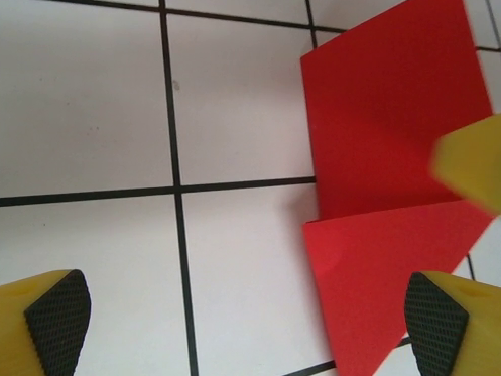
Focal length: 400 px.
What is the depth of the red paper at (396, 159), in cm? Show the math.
True size ≈ 16.4 cm
Endpoints: (395, 7), (399, 338)
Size in pixels = √((399 - 395)² + (338 - 7)²) = 331 px
Distance from the camera = focal length · true size / size in pixels = 400 · 16.4 / 331 = 19.8 cm
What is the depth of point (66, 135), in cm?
18.5
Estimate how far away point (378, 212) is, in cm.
18.9
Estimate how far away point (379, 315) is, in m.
0.195
